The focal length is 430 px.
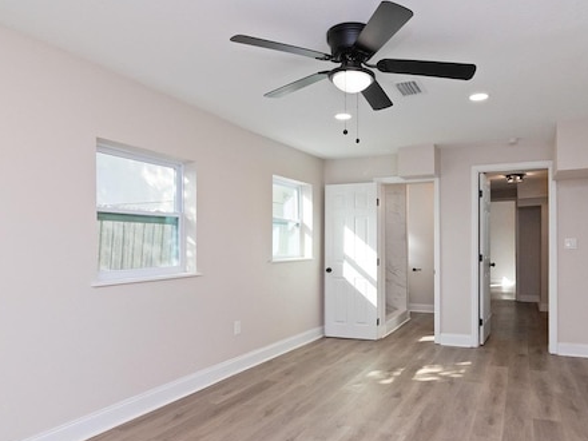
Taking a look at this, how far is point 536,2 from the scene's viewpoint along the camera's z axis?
6.78ft

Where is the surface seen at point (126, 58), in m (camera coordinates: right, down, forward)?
(-1.07, -1.05, 3.02)

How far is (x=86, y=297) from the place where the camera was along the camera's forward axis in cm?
301

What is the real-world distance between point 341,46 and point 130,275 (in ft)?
7.47

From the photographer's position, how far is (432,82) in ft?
10.4

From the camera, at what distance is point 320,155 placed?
5884 millimetres

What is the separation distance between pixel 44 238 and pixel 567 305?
494cm

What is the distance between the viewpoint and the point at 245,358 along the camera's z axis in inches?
173

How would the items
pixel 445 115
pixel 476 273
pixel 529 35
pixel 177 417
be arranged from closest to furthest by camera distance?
1. pixel 529 35
2. pixel 177 417
3. pixel 445 115
4. pixel 476 273

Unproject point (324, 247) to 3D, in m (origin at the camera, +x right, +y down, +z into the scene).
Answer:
(0.43, 0.39, 5.97)

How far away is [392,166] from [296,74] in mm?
2854

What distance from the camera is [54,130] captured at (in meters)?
2.89

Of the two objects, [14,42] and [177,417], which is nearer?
[14,42]

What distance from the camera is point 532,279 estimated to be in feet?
28.0

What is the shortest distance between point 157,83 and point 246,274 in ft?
6.55

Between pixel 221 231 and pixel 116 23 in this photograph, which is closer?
pixel 116 23

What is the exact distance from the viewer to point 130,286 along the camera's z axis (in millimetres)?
3300

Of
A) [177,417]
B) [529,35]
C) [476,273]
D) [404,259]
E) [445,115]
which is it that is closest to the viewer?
[529,35]

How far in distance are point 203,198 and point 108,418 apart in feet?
6.17

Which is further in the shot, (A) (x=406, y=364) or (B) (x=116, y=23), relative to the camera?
(A) (x=406, y=364)

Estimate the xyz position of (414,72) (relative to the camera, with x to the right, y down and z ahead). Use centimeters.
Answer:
(65, -78, 227)

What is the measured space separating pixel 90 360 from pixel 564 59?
370 centimetres

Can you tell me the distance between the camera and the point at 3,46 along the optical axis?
2.67 m
